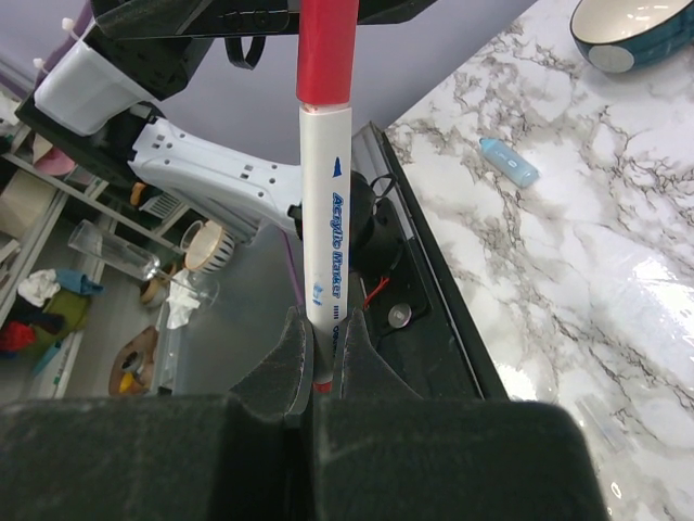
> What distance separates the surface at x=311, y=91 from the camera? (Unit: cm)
Roughly 9.5 cm
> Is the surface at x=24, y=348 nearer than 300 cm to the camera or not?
Yes
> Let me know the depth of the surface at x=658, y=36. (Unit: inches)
Roughly 14.4 in
